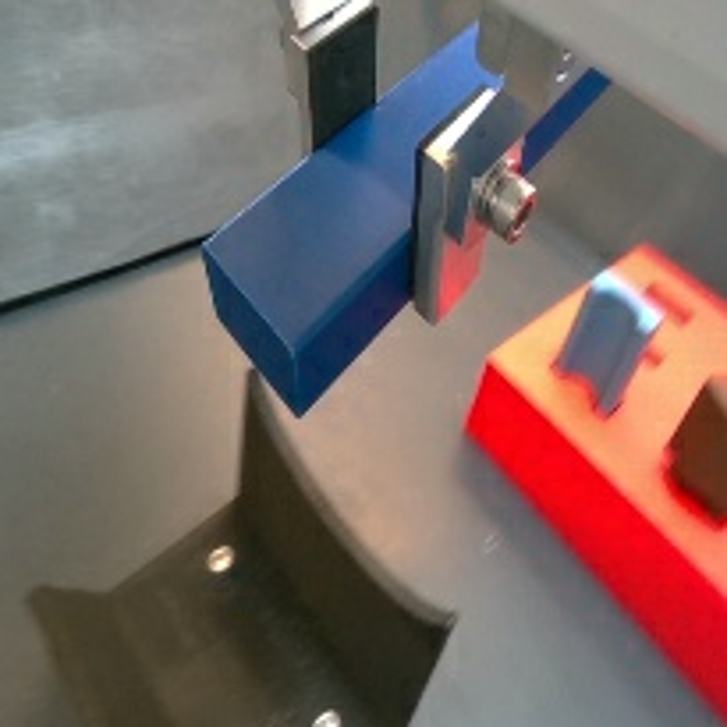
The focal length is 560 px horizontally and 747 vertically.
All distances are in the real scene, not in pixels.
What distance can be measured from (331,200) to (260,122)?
0.354 m

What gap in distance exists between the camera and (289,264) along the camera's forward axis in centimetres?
13.0

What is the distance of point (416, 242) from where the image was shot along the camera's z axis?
134 mm

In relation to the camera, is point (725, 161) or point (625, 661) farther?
point (725, 161)

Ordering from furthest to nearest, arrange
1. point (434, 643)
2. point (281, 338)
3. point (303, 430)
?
point (303, 430), point (434, 643), point (281, 338)

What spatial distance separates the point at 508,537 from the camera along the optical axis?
0.327 metres

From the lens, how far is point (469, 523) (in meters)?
0.326

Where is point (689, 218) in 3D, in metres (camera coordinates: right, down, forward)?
(0.298, -0.100, 0.498)

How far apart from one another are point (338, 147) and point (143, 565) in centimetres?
19.3

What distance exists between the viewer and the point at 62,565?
257mm

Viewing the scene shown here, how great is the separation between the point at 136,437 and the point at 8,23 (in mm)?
226

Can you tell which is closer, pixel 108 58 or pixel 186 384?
pixel 186 384

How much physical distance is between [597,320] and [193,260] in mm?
281

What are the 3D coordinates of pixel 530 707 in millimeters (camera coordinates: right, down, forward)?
(80, 124, 269)

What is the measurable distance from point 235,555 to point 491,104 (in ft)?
0.695

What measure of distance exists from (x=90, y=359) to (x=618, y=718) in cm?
32.6

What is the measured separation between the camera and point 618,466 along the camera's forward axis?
0.308 m

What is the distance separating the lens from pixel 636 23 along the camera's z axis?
6.3 cm

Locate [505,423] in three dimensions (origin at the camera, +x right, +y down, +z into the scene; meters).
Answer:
(0.088, 0.028, 0.345)

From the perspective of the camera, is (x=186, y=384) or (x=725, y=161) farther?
(x=725, y=161)

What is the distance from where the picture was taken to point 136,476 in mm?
294

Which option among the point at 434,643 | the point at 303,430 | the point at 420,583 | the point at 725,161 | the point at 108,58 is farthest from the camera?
the point at 725,161

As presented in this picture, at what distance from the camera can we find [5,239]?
1.104 feet
